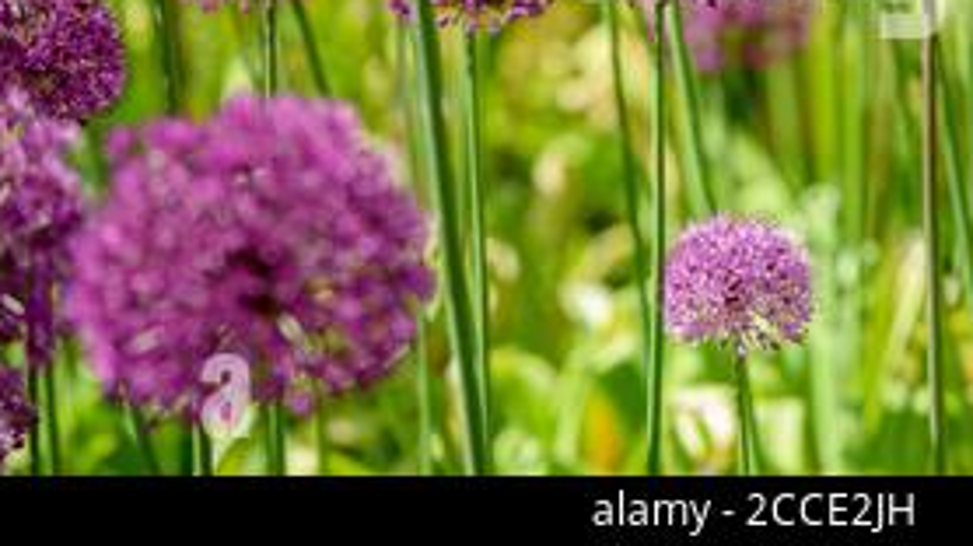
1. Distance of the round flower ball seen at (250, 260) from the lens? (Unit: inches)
33.7 in
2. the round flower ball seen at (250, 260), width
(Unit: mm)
97 mm
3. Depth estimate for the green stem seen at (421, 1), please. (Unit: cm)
93.1 cm
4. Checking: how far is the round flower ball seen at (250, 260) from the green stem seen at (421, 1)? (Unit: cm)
10.9 cm
